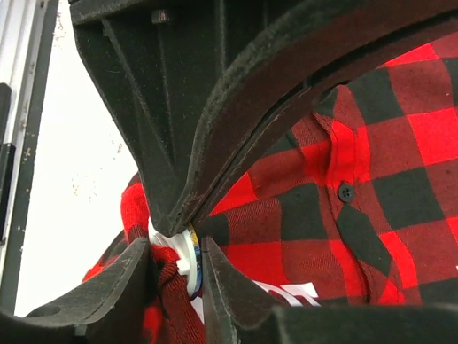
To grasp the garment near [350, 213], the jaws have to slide right.
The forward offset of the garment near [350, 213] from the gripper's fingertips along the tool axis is 6.5 centimetres.
